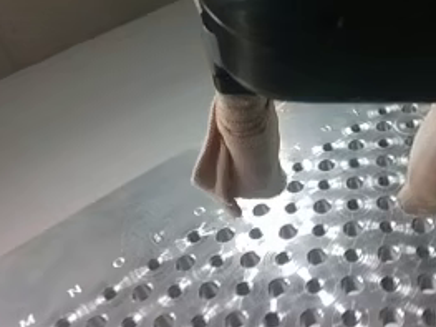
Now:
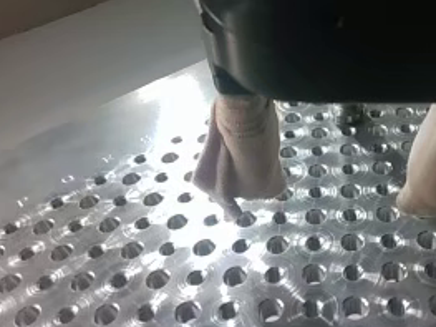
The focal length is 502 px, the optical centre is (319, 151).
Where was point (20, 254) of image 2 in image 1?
[168, 292]
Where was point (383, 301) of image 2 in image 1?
out of view
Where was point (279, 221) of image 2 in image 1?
[423, 257]
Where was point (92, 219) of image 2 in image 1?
[231, 255]
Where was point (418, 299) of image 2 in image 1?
out of view
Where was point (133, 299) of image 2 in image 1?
out of view
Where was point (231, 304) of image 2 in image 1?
out of view
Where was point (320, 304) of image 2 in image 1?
out of view
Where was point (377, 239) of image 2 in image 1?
out of view
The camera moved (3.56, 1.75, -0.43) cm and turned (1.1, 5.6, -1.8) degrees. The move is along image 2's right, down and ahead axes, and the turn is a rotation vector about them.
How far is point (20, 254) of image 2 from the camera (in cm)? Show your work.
Match in image 1: (168, 292)
Lens distortion: small
Without the rotation = (168, 292) rotated by (-1.1, -5.6, 1.8) degrees = (107, 302)
Parallax in x = 107 - 20 = 87 px
Pixels from centre = 107 - 319 = -212 px
Depth = (focal length * move right - pixels from centre * move ahead) / parallax = (502 * 3.56 - (-212) * (-0.43)) / 87 = (1787.12 - 91.16) / 87 = 1695.96 / 87 = 19.5 cm
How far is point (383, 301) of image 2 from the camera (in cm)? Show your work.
Match in image 1: out of view, so can't triangulate
Depth by eye ~ 16.9 cm
